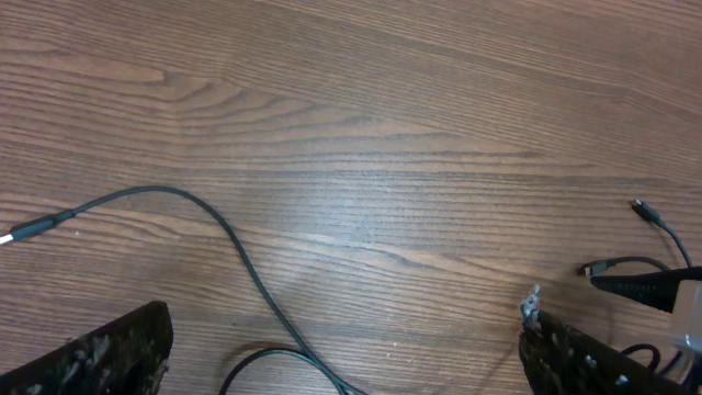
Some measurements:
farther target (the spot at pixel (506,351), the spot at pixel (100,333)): the spot at pixel (506,351)
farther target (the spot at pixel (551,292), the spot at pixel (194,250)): the spot at pixel (551,292)
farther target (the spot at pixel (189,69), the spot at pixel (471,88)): the spot at pixel (471,88)
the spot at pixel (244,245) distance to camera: 29.9 cm
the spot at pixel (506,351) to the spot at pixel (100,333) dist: 34.6 cm
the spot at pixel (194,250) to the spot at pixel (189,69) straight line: 15.8 cm
